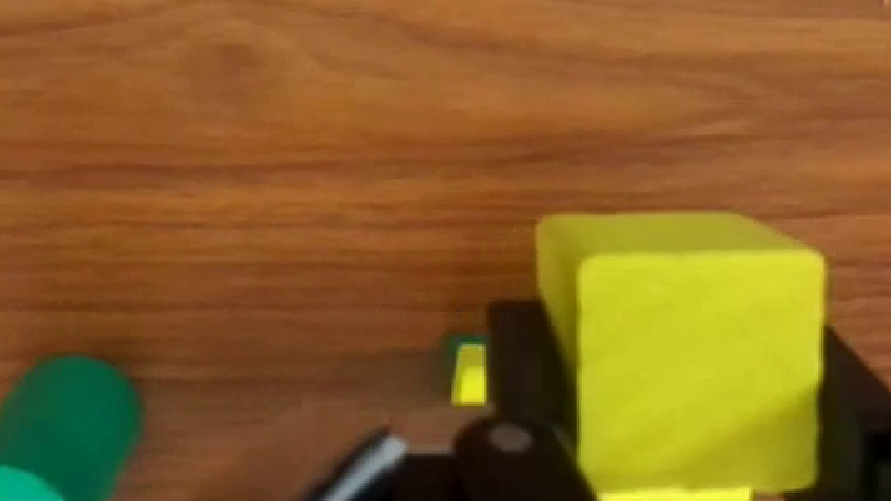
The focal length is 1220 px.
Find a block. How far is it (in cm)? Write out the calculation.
Location: (681, 293)
Edges: (563, 353), (820, 353)
Apparent size = 820 - 563 = 257 px
Real size ≈ 3.2 cm
Depth = focal length * real size / apparent size = 1220 * 3.2 / 257 = 15.2 cm
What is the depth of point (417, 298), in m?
0.282
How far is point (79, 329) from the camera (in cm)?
28.1
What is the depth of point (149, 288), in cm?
27.9
